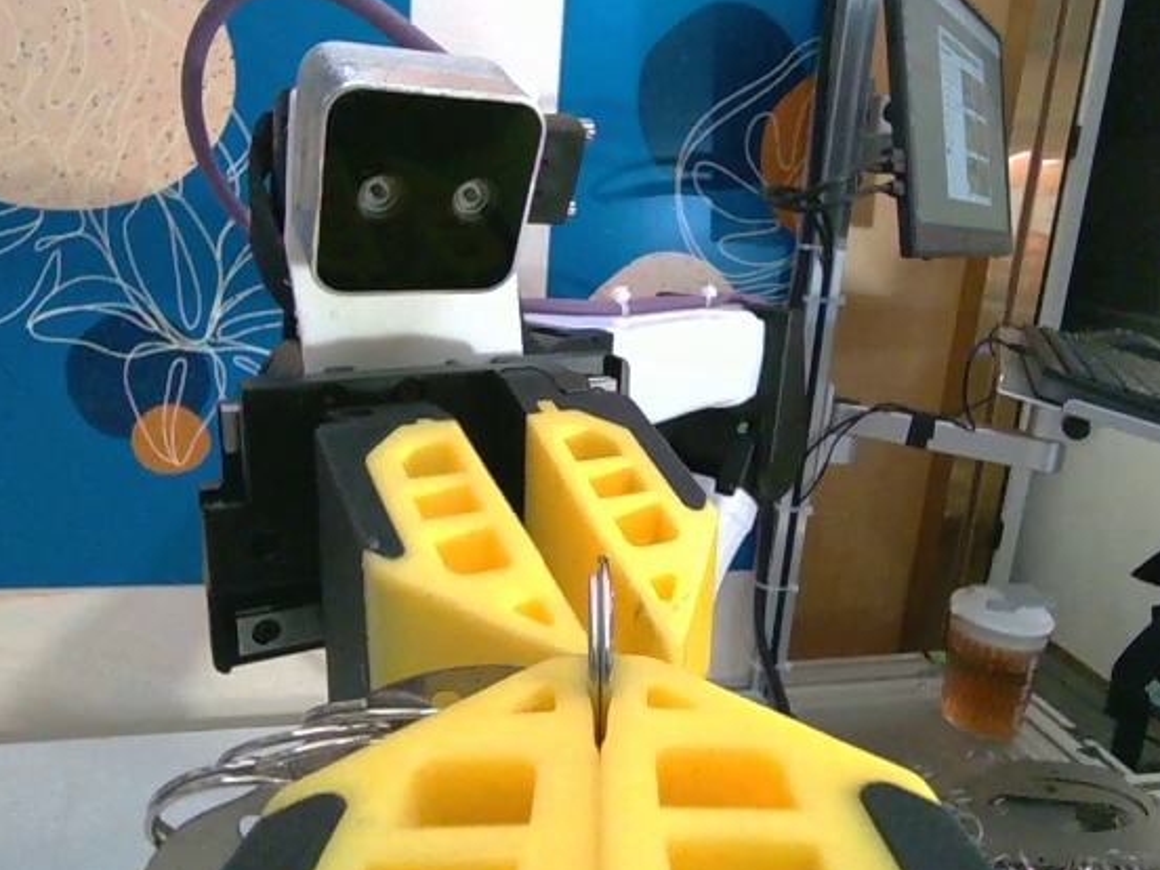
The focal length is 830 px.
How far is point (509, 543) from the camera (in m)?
0.131
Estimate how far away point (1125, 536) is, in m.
2.191
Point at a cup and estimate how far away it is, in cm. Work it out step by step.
Pixel: (1001, 627)
Edges: (989, 736), (1004, 590)
Size in pixels = √((1004 - 989)² + (736 - 590)²) = 147 px
True size ≈ 14.1 cm
Distance = focal length · true size / size in pixels = 830 · 14.1 / 147 = 79.6 cm
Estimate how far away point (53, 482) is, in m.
0.681
